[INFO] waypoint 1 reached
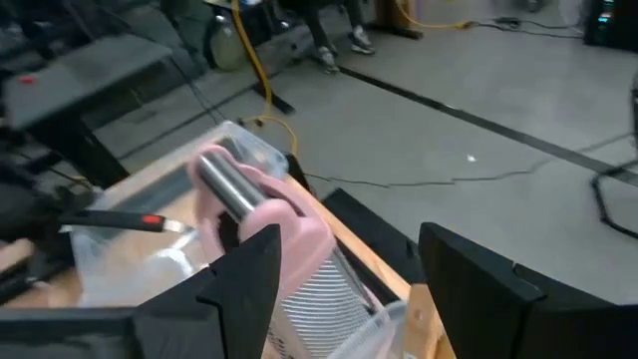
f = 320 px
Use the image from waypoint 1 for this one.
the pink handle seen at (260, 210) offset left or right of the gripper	Left 47 mm
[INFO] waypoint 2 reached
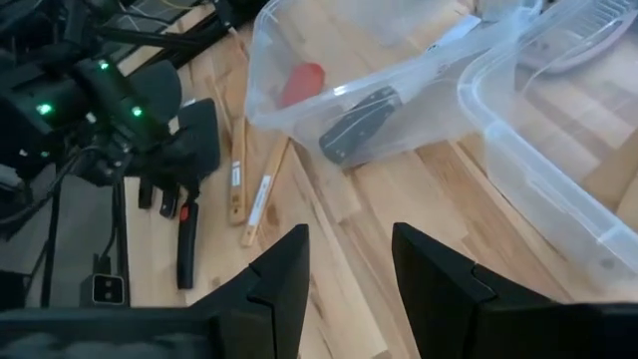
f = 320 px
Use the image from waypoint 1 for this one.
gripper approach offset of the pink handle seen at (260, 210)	70 mm
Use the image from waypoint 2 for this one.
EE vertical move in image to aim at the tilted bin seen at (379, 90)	Up
